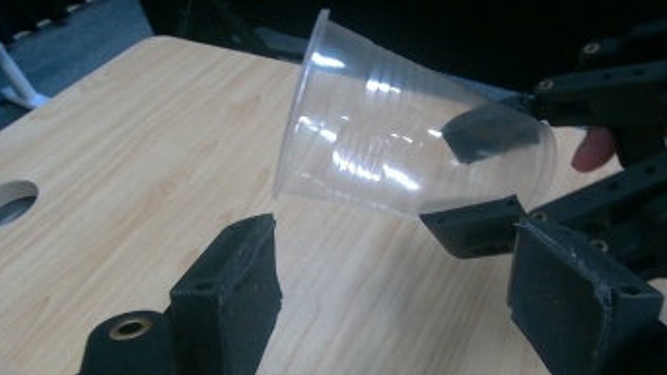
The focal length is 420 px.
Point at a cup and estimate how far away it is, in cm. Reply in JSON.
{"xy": [403, 144], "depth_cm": 14.8}
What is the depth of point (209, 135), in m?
0.351
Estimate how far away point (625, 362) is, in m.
0.072
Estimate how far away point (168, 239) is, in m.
0.283
